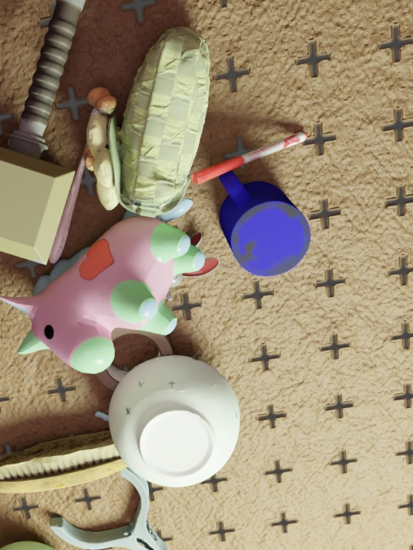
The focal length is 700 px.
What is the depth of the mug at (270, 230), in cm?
73.3
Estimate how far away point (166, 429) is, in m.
0.753
